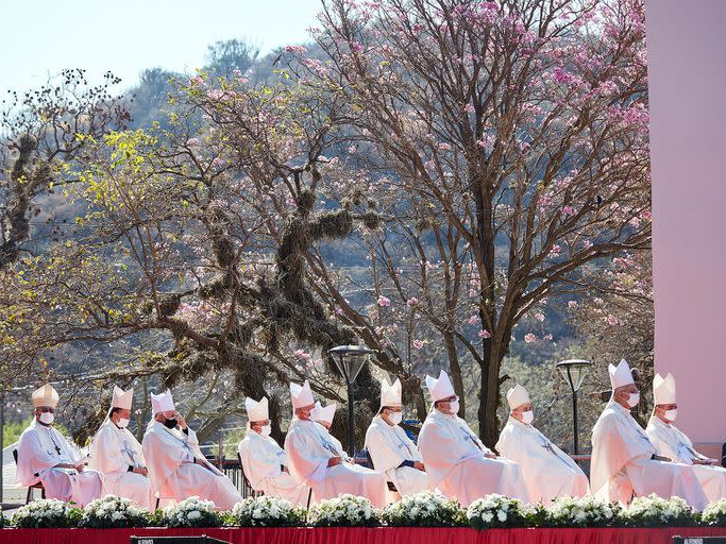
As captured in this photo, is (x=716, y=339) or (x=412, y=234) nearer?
(x=716, y=339)

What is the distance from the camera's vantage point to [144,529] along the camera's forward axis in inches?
430

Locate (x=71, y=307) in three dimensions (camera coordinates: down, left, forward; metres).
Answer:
(0.62, 5.05, 20.63)

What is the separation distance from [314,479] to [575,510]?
5.17 m

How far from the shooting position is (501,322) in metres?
22.2

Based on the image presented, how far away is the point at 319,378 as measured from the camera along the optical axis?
24.6 metres

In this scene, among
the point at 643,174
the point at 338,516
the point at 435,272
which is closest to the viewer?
the point at 338,516

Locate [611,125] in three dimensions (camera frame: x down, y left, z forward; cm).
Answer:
(-261, -445, 2121)

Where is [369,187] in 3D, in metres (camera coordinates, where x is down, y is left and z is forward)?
(-1.77, -0.13, 24.94)

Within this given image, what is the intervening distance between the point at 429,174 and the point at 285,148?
10.4ft

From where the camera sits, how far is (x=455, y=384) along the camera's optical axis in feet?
82.4

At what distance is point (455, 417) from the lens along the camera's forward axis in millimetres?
14540

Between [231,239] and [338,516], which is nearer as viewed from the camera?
[338,516]

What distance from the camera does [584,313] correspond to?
26.5 m

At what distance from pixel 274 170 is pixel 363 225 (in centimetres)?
232

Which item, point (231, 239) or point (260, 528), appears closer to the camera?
point (260, 528)

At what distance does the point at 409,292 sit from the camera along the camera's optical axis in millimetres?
29852

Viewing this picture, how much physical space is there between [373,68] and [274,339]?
6179mm

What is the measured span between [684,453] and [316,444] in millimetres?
4439

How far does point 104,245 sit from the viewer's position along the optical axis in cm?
2163

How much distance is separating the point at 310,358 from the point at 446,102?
251 inches

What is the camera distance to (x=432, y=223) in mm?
23648

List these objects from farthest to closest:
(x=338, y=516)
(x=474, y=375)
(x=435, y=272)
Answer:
(x=474, y=375)
(x=435, y=272)
(x=338, y=516)
